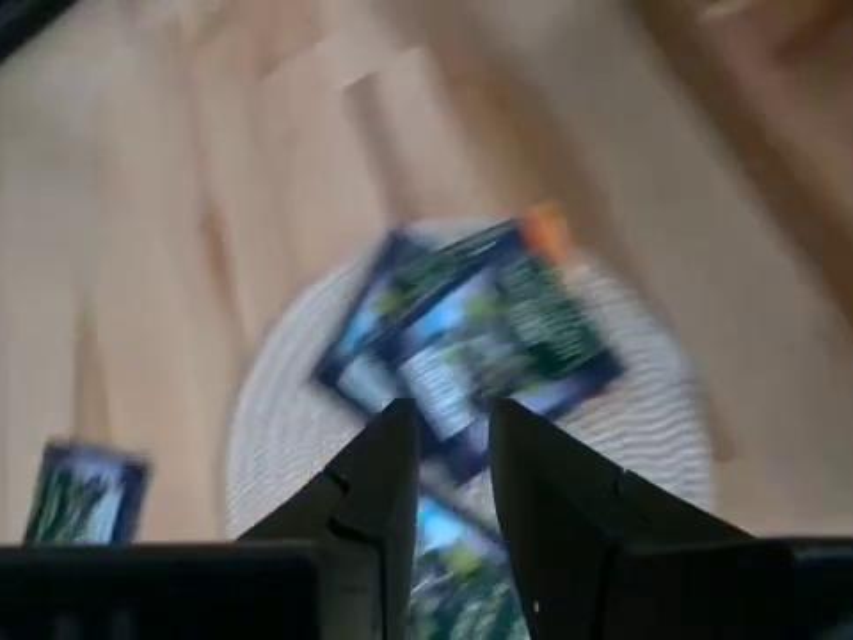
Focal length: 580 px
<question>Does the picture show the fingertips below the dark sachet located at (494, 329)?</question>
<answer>yes</answer>
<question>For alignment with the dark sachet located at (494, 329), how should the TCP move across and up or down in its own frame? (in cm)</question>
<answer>2.2 centimeters right, 2.0 centimeters down</answer>
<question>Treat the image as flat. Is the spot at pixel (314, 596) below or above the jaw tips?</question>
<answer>below</answer>
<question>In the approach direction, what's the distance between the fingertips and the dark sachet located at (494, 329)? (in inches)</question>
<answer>about 3.8 inches</answer>
